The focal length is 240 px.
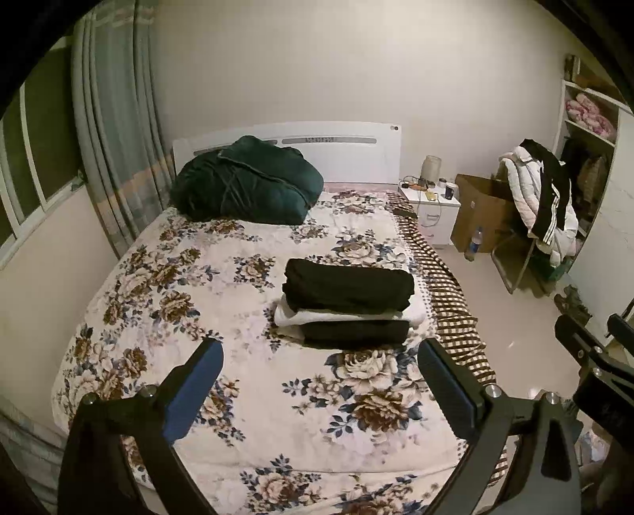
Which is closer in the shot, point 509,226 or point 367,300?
point 367,300

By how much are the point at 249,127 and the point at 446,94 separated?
145.9 centimetres

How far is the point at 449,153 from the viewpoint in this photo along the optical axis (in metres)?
1.577

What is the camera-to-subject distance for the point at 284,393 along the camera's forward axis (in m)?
0.584

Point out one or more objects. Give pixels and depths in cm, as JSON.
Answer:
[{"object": "floral bed", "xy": [246, 428], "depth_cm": 50.3}, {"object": "flower-printed bedspread", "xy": [222, 285], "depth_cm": 87.3}, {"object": "white headboard", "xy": [357, 147], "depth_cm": 154.2}, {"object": "bundled dark green quilt", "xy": [246, 180], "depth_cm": 117.7}]

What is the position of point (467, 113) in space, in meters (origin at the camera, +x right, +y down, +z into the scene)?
(1.140, -1.186, 1.337)

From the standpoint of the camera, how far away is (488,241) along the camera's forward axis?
1.635 m

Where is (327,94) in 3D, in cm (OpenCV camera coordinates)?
(5.3, -115.5, 133.4)

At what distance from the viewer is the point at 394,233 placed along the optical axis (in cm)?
114.6

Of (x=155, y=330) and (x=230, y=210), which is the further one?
(x=230, y=210)

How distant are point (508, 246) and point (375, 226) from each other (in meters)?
1.418

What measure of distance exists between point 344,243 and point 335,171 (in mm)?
791

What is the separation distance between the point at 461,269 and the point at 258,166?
1558 mm

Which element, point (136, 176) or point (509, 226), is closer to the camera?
point (136, 176)

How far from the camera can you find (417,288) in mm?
856

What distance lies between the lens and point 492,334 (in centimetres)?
117.1

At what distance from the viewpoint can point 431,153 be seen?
62.69 inches

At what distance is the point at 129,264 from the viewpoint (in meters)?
0.942
